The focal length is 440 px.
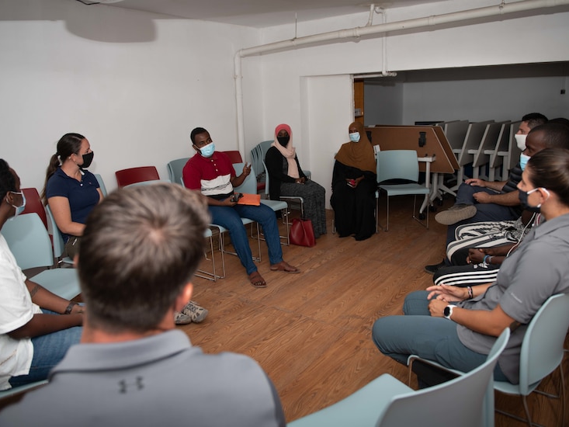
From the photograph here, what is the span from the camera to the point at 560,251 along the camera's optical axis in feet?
5.02

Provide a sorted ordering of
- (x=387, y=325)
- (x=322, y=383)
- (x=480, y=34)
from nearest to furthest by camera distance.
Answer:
(x=387, y=325)
(x=322, y=383)
(x=480, y=34)

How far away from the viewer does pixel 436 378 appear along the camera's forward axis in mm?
1939

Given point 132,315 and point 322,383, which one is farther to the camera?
point 322,383

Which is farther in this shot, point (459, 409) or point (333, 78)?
point (333, 78)

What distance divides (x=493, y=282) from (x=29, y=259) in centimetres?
261

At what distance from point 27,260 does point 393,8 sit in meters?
4.43

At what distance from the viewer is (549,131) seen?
2.78 m

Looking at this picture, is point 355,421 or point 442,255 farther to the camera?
point 442,255

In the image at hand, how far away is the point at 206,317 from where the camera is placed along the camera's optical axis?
10.7 ft

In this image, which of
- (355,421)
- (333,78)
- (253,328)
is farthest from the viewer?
(333,78)

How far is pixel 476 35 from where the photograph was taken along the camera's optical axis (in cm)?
450

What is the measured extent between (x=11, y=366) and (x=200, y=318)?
149 centimetres

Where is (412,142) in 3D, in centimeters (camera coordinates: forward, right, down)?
(576, 166, -92)

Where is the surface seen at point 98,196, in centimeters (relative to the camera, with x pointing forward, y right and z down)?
(330, -140, -13)

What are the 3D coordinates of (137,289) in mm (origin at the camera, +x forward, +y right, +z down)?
(790, -265, 136)

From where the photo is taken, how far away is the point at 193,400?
0.74 meters

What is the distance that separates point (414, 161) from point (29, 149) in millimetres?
4064

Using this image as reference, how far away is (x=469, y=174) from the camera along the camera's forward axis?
697 cm

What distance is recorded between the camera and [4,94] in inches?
145

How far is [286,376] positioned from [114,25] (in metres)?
3.81

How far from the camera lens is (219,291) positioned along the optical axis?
12.3ft

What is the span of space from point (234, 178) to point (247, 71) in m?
2.19
